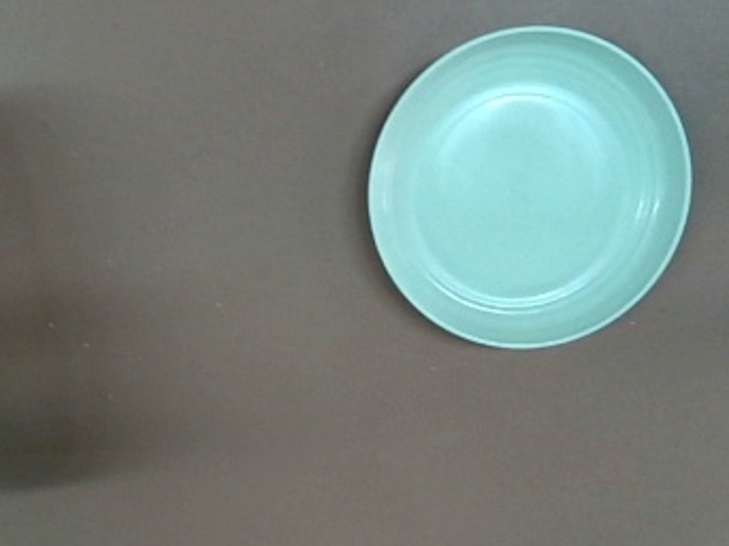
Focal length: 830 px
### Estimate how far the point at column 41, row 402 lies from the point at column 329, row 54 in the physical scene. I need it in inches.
12.0 inches

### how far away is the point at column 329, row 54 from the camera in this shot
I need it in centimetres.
52.5 centimetres

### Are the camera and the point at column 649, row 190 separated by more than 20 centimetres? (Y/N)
Y

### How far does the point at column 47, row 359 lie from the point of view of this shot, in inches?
21.5 inches

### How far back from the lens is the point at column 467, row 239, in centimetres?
54.5 centimetres

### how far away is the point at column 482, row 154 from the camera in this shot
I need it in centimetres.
53.7 centimetres

